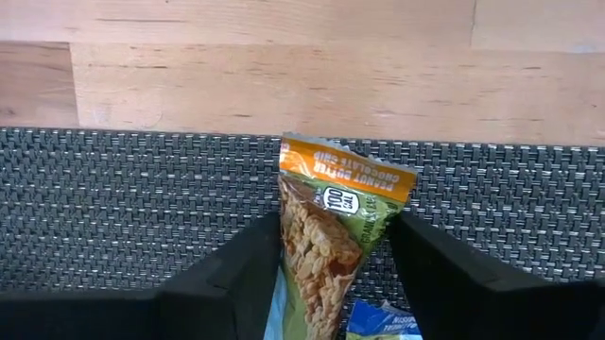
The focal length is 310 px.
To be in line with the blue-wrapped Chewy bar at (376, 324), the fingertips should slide 1.7 centimetres right.
